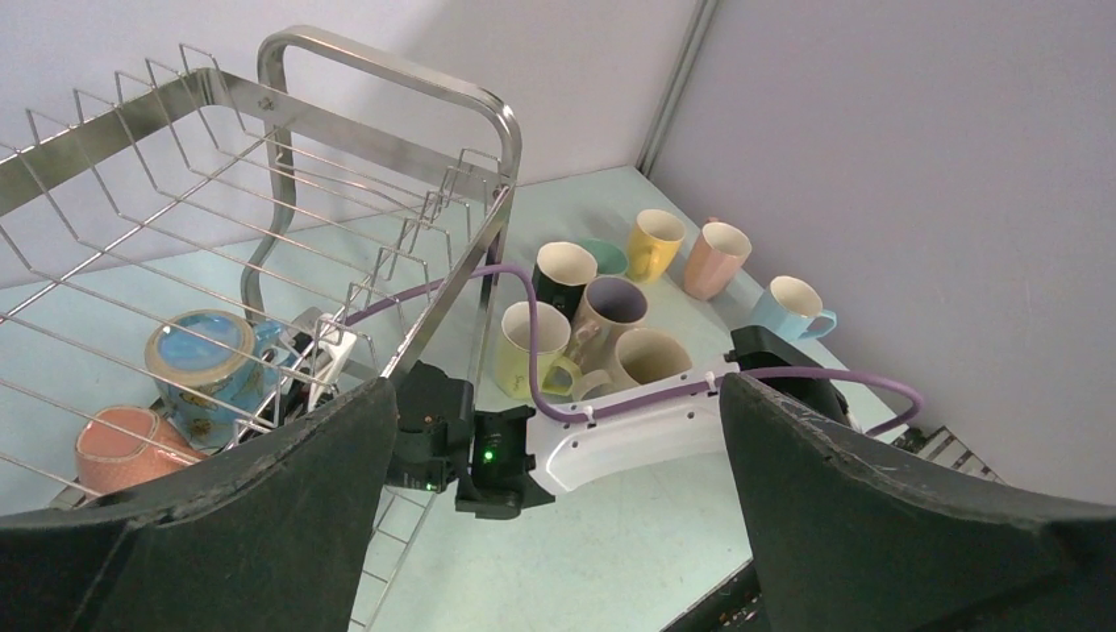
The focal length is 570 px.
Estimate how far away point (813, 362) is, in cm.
44.0
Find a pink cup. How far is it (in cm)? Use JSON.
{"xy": [121, 461], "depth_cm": 42.5}
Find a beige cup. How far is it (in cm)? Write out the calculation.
Position in the image: (723, 246)
Endpoints: (697, 297), (733, 227)
Apparent size = sqrt((733 - 697)^2 + (297 - 227)^2) = 79 px
True size ≈ 12.4 cm
Depth = focal length * true size / apparent size = 570 * 12.4 / 79 = 89.5 cm
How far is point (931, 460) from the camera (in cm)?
82.1
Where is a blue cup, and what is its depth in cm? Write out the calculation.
Position in the image: (788, 310)
Endpoints: (760, 296), (835, 327)
Apparent size = sqrt((835 - 760)^2 + (327 - 296)^2) = 81 px
True size ≈ 12.5 cm
Depth = focal length * true size / apparent size = 570 * 12.5 / 81 = 88.0 cm
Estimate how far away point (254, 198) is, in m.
0.769
